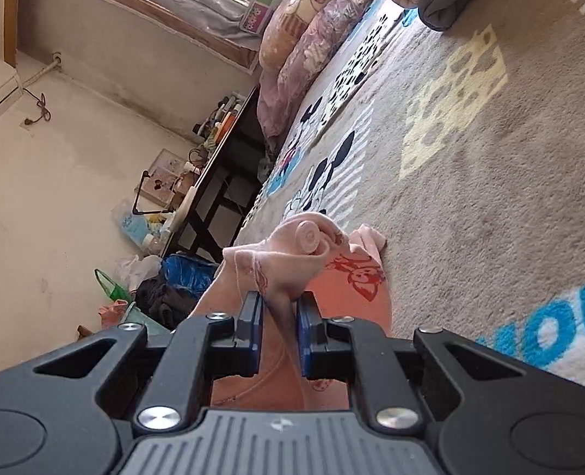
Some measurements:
Identify whichever of point (505, 123) and point (395, 421) lies farther from the camera.
A. point (505, 123)
B. point (395, 421)
A. point (505, 123)
I want to know how far point (40, 326) is from the camera.
A. 64.8 inches
B. 21.7 inches
C. 37.5 inches
D. 12.6 inches
A. 64.8 inches
What's the length of the vector from point (315, 1) to point (395, 421)?
A. 28.2 inches
B. 13.5 inches
C. 58.7 inches
C. 58.7 inches
